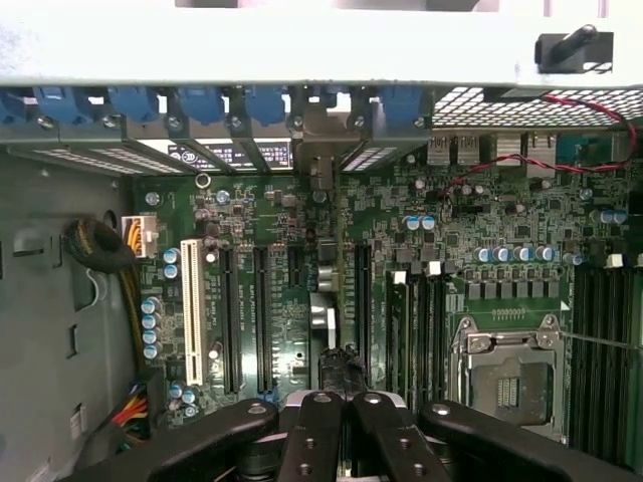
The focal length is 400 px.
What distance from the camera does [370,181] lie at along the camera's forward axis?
0.796 feet

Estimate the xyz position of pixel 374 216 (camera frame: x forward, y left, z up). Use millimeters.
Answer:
(244, -33, 18)

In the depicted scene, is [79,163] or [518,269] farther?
[518,269]

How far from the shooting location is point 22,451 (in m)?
0.148

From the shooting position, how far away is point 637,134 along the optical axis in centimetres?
22.5

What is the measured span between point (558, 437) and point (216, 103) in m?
0.290

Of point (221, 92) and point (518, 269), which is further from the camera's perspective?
point (518, 269)

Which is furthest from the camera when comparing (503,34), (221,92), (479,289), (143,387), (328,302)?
(479,289)

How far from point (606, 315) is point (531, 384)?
0.216 ft

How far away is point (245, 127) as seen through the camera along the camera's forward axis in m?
0.130

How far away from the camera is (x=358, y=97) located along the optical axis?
0.428 ft

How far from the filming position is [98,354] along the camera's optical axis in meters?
0.204

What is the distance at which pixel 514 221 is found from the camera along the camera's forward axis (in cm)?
25.0

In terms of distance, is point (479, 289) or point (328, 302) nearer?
point (328, 302)

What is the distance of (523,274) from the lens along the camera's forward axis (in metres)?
0.252

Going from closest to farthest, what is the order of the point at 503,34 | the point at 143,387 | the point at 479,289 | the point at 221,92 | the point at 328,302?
the point at 503,34, the point at 221,92, the point at 328,302, the point at 143,387, the point at 479,289

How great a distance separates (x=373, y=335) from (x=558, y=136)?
0.517 ft

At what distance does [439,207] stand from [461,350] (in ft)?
0.303

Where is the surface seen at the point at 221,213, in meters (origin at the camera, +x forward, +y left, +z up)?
(0.239, 0.060, 0.019)

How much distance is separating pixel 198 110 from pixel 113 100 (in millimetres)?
25

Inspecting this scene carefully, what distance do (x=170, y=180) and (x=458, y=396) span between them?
22.5 cm

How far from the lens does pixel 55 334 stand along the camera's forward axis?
0.555 feet

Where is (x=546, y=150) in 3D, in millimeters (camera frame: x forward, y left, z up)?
(218, -126, 53)
